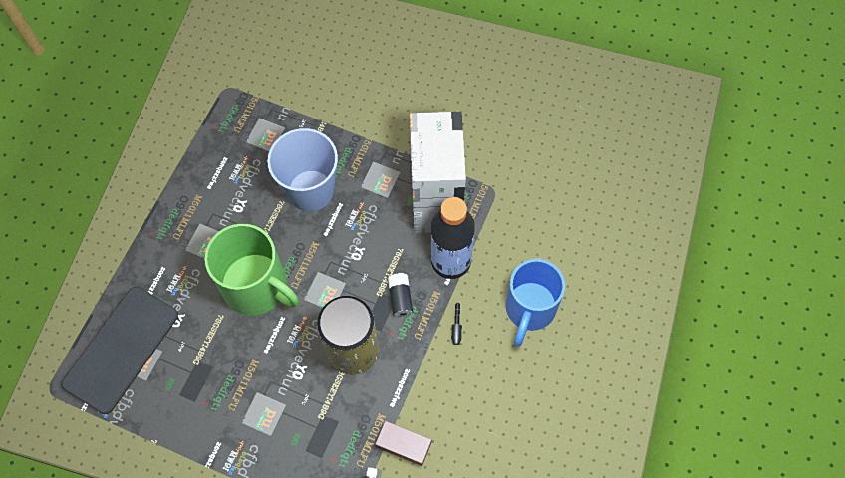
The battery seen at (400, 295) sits 4ft from the camera.
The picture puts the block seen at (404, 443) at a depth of 4ft.
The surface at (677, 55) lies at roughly 7ft from the camera.
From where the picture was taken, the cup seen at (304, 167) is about 4ft away.
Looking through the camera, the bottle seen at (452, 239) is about 4ft away.
